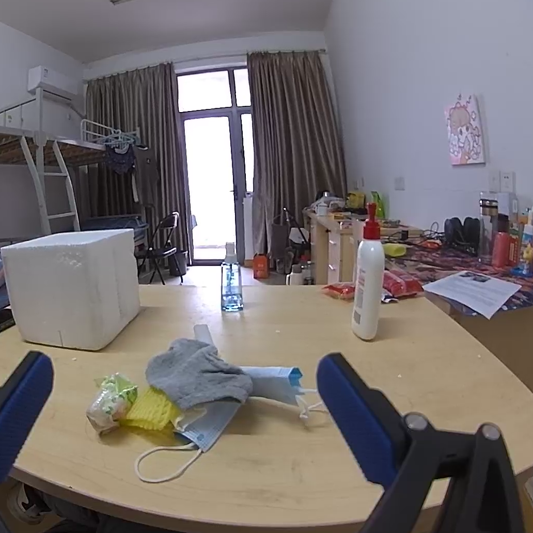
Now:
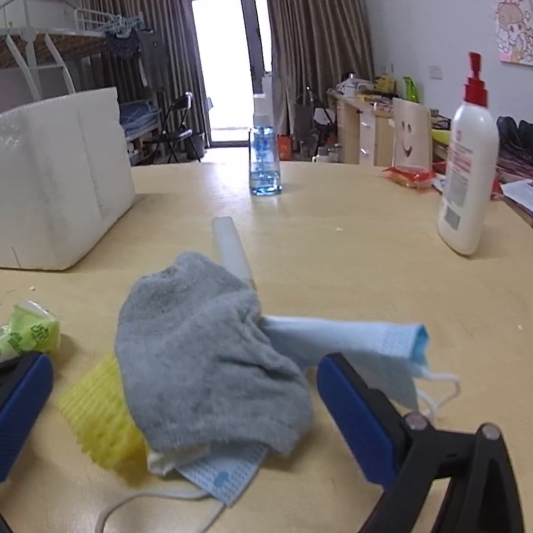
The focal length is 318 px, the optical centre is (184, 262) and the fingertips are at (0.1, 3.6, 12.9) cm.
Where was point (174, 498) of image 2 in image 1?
[176, 449]
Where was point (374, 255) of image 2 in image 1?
[299, 346]
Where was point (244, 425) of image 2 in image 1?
[219, 391]
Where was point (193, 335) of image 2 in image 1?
[188, 365]
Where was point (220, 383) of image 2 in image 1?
[205, 380]
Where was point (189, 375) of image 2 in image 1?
[189, 378]
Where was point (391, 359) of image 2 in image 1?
[280, 378]
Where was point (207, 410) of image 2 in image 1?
[201, 389]
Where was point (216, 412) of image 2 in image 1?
[205, 390]
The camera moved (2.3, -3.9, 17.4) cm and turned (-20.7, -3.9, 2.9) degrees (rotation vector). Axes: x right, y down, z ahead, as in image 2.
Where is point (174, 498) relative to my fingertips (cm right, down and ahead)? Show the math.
Same point in image 1: (176, 449)
Lens distortion: noticeable, but triangulation still works here
With the camera's turn undone = (176, 449) rotated by (20.7, 3.9, -2.9) degrees = (203, 316)
Shift in y = 316 − 498 = -182 px
Pixels from centre = 316 − 262 = 54 px
Depth = (focal length × move down − pixels from centre × move ahead) / shift = (318 × (-3.9) − 54 × 17.4) / (-182) = (-1240.2 − 939.6) / (-182) = -2179.8 / (-182) = 12.0 cm
Right of the camera ≈ -0.5 cm
Down from the camera ≈ 11.2 cm
From the fingertips = (right, down, depth) − fingertips = (-0.5, 11.2, 12.0) − (0.1, 3.6, 12.9) = (-0.6, 7.6, -0.9) cm
Would the fingertips close on that exact spot? no
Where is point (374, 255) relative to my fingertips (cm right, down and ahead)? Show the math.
Same point in image 1: (299, 346)
Lens distortion: too large to triangulate
Depth ≈ 25.1 cm
Right of the camera ≈ 17.3 cm
Down from the camera ≈ -0.6 cm
From the fingertips = (right, down, depth) − fingertips = (17.3, -0.6, 25.1) − (0.1, 3.6, 12.9) = (17.2, -4.2, 12.2) cm
Would the fingertips close on that exact spot? no
